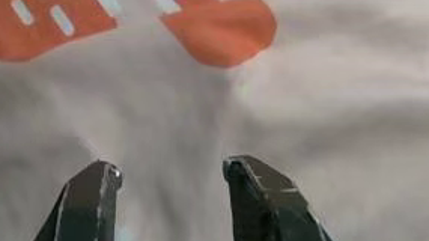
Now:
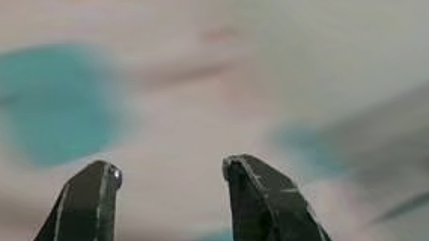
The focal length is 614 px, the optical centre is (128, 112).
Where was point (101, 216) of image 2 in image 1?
on the gripper
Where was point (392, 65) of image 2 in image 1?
out of view
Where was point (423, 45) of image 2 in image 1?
out of view
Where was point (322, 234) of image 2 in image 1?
on the gripper
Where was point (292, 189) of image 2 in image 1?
on the gripper
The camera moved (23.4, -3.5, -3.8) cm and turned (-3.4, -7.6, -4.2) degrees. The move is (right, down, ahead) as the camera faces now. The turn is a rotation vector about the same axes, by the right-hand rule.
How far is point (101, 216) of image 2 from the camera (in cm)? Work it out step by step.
In image 1: it moves with the camera, so can't triangulate
Depth ≈ 9.1 cm
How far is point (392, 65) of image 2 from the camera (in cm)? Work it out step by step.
In image 1: out of view, so can't triangulate
Depth ≈ 39.7 cm
